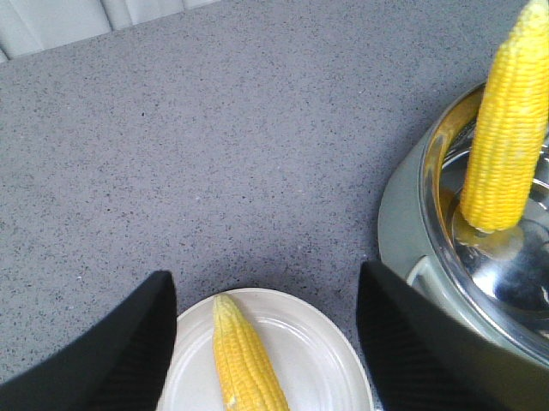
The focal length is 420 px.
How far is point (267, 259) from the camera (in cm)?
42.0
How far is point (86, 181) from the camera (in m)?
0.452
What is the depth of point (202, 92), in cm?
49.7
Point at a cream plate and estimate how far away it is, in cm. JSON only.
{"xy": [319, 370], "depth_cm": 37.1}
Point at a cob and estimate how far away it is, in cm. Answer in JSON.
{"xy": [250, 387], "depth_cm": 33.0}
